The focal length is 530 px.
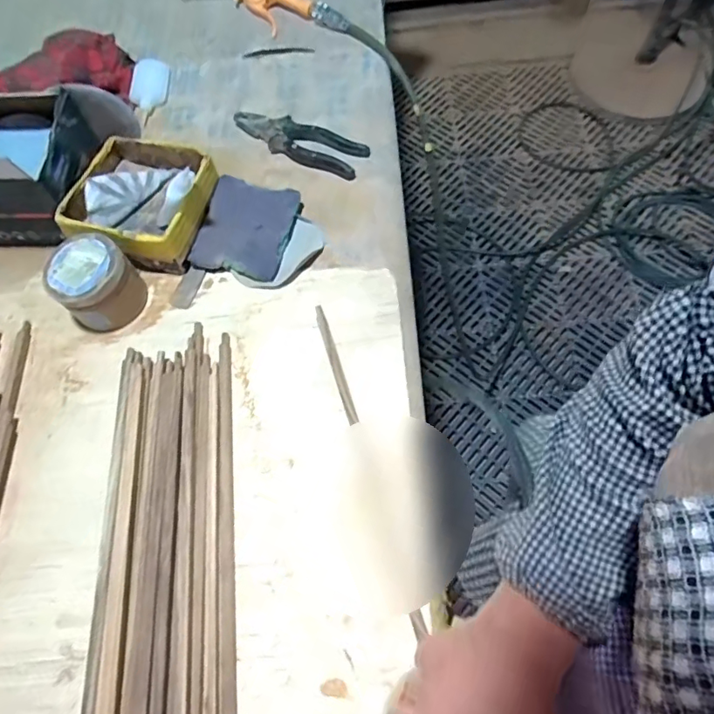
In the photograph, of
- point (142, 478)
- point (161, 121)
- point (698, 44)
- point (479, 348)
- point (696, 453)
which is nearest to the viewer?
point (696, 453)

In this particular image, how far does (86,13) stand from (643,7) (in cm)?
145.0

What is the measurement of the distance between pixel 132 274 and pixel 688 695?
575 millimetres

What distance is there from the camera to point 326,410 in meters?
0.533

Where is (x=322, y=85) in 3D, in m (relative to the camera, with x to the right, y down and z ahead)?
(-0.048, -0.379, 0.738)

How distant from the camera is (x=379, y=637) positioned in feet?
1.473

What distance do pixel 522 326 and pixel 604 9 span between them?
97.9 centimetres

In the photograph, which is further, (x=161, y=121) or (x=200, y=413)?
(x=161, y=121)

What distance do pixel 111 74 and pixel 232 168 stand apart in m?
0.246

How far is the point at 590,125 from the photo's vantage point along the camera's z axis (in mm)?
1475

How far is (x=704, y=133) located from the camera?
1.438 meters

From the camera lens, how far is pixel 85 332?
0.588m

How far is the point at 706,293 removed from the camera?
10.36 inches

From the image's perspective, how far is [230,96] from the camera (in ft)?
2.369

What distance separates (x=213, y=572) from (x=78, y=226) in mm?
387

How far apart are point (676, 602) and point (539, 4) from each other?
71.32 inches

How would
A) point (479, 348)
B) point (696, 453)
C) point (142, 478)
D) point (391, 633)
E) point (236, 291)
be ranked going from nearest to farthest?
point (696, 453), point (391, 633), point (142, 478), point (236, 291), point (479, 348)

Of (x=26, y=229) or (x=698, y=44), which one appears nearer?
(x=26, y=229)

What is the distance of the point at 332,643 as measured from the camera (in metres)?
0.449

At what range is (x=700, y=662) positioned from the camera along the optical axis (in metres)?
0.190

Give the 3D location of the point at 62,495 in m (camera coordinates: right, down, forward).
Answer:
(-0.284, 0.134, 0.511)

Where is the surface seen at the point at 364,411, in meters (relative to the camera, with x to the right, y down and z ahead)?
(0.007, 0.054, 0.526)

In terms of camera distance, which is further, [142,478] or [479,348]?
[479,348]
